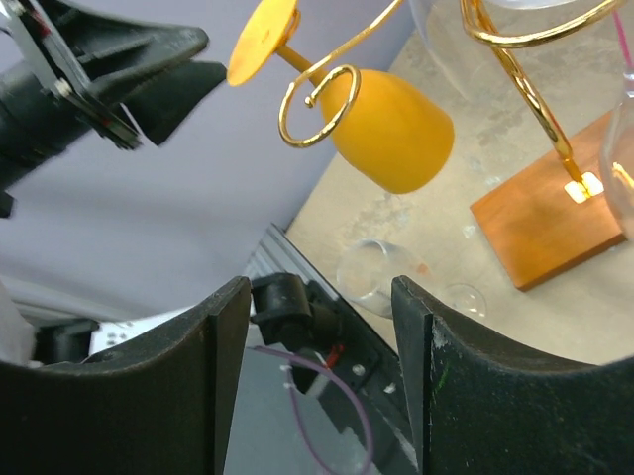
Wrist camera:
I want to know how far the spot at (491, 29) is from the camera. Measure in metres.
approx. 0.261 m

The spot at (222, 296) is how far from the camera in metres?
approx. 0.120 m

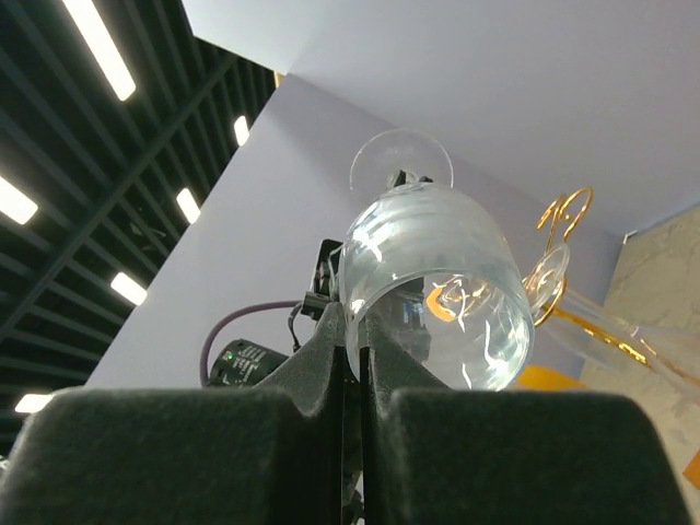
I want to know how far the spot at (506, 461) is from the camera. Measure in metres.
approx. 0.031 m

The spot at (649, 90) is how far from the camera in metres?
approx. 0.689 m

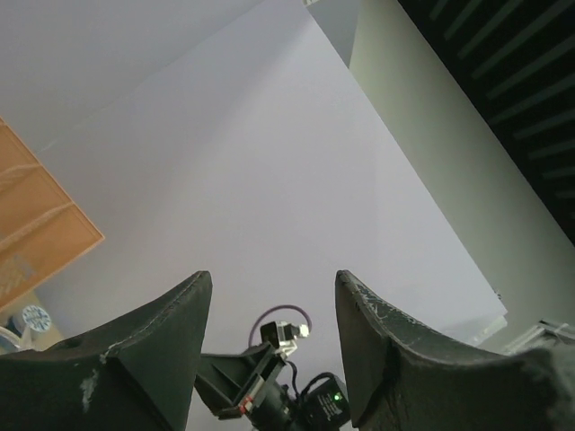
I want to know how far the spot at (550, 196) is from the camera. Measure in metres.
approx. 2.137 m

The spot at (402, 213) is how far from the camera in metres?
approx. 0.877 m

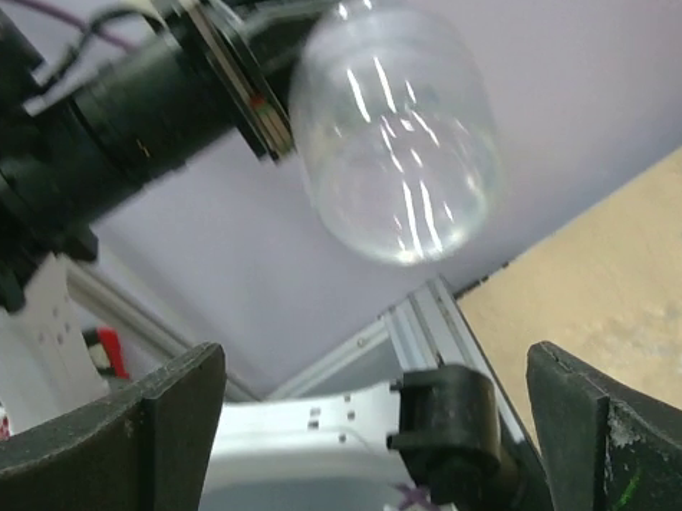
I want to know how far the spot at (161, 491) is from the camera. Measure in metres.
approx. 0.106 m

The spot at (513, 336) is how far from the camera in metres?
approx. 0.584 m

